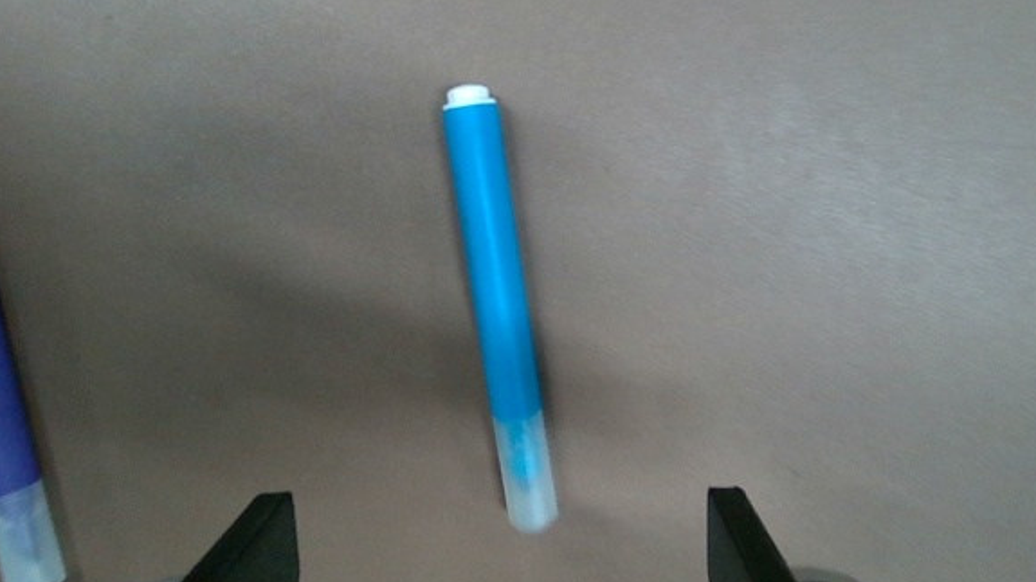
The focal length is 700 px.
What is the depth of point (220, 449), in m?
0.216
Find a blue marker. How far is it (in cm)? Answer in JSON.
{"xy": [474, 136], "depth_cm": 18.4}
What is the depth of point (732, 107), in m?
0.195
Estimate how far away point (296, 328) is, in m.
0.209
